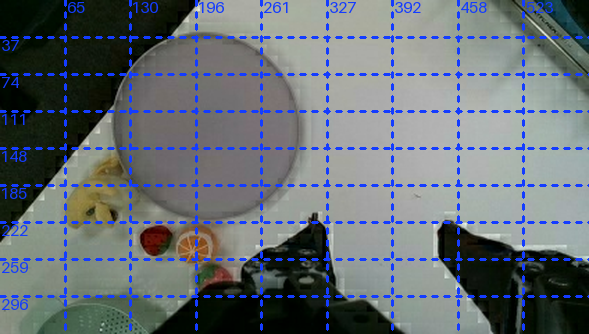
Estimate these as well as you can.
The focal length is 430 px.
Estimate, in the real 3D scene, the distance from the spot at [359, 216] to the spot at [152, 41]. 98.5 centimetres.
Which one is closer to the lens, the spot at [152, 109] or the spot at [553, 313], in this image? The spot at [553, 313].
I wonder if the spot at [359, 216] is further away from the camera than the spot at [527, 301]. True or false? True.
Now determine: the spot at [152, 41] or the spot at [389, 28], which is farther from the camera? The spot at [152, 41].
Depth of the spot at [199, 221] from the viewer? 52.3 centimetres.
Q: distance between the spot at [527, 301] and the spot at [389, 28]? 46.9 centimetres.
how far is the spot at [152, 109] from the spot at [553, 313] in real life 48.4 centimetres.
